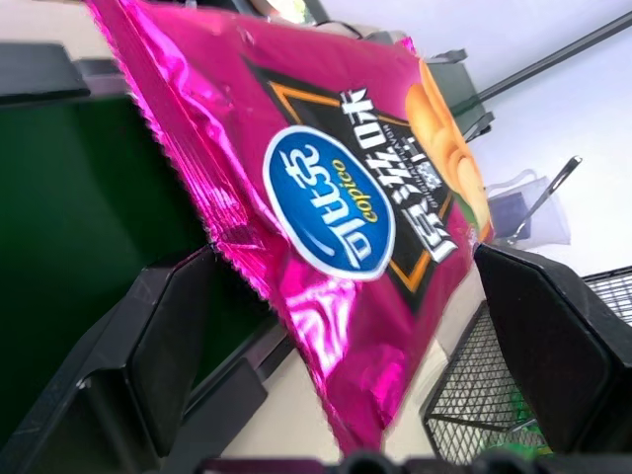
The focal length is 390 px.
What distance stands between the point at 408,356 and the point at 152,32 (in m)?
0.100

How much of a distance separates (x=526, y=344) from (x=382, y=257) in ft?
0.134

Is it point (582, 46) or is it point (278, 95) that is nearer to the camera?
point (278, 95)

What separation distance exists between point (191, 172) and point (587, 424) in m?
0.091

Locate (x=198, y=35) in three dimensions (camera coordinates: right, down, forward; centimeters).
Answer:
(-2.9, -4.9, 9.3)

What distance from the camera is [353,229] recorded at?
0.343 ft

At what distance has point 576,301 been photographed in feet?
0.227

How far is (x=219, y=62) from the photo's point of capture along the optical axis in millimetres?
94

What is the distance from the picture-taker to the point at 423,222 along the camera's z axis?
133 millimetres

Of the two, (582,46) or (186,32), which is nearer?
(186,32)

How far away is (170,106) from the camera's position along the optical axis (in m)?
0.088

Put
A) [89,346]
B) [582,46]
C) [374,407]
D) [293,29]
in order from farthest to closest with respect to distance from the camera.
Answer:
[582,46], [293,29], [374,407], [89,346]

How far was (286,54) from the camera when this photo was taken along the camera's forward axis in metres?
0.113

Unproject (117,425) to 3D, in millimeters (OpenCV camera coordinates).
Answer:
(-32, 30, 61)

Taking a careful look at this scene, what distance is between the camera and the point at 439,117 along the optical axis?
0.181m

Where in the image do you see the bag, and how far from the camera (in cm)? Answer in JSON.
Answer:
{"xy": [346, 197], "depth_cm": 10.8}

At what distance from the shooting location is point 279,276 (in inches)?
3.49

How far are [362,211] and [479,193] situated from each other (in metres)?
0.106
